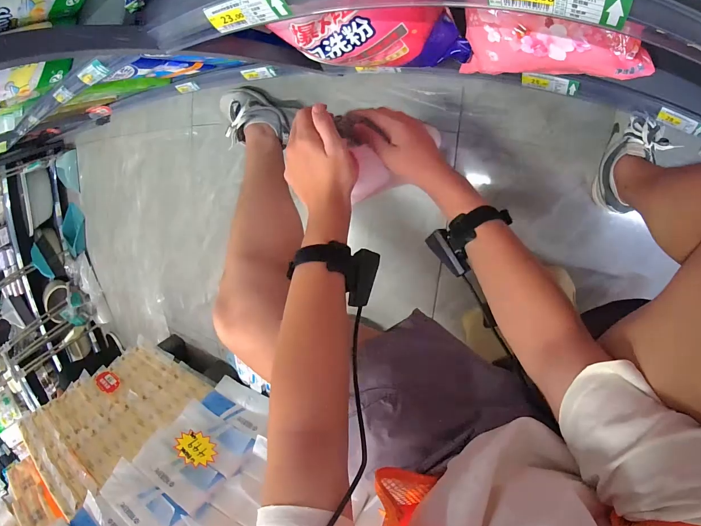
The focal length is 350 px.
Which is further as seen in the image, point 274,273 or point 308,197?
point 274,273

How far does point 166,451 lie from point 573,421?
937 mm

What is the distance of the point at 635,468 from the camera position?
151mm

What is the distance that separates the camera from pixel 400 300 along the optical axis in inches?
31.01

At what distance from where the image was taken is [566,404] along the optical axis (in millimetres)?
254

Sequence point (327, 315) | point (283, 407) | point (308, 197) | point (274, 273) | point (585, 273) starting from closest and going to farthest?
point (283, 407) → point (327, 315) → point (308, 197) → point (274, 273) → point (585, 273)

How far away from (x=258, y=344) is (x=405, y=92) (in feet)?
1.78

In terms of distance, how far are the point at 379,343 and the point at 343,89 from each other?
1.773ft

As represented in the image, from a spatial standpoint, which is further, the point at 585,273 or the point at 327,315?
the point at 585,273

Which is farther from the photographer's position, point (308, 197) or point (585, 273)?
point (585, 273)

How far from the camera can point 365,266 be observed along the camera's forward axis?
1.379ft

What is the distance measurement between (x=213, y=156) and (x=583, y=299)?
3.239 feet

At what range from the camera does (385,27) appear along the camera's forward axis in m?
0.38

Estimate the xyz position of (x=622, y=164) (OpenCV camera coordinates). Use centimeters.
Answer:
(41.9, -16.3, 40.6)

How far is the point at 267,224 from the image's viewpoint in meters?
0.54

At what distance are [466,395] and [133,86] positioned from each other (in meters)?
0.98

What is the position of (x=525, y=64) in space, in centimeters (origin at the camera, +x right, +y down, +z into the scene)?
(23.7, -28.6, 38.7)

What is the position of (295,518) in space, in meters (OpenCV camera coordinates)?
(-0.050, 0.203, 0.223)

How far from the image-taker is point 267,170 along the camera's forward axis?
61.9cm

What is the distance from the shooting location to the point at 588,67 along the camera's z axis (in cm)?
34.1

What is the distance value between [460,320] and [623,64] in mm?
612

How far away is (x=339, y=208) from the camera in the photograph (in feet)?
1.33

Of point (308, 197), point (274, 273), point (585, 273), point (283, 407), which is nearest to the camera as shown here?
point (283, 407)
